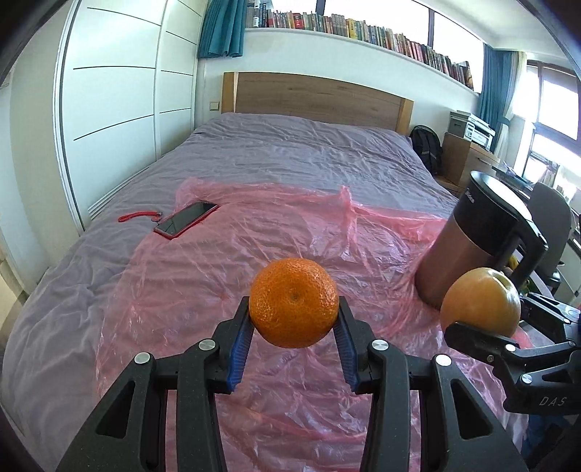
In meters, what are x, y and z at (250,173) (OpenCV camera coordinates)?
(-0.130, -0.227, 0.668)

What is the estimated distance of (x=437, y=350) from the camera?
239 mm

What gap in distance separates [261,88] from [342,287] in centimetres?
165.0

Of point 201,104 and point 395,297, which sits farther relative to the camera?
point 201,104

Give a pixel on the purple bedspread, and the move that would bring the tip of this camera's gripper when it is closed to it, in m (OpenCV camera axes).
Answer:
[291, 153], offset (-0.001, -0.442, 0.798)

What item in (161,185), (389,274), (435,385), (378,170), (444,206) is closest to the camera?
(435,385)

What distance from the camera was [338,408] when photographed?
0.191 m

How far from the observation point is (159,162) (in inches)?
28.35

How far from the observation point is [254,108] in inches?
57.47

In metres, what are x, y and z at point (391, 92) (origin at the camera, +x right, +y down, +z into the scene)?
(0.812, -1.243, 1.368)

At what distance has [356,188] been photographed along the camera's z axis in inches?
26.44

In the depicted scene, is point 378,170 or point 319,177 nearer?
point 319,177

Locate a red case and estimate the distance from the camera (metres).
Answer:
(186,219), 0.459 metres

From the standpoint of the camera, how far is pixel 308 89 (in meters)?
1.380

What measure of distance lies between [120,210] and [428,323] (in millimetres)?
701

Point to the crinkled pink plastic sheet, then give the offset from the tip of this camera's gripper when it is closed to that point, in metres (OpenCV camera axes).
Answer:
(225, 276), offset (-0.101, 0.013, 0.201)

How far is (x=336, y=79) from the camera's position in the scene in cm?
132.5

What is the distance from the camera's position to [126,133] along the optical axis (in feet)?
2.445

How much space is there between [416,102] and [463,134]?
19.25 inches

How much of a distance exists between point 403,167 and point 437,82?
3.962 feet
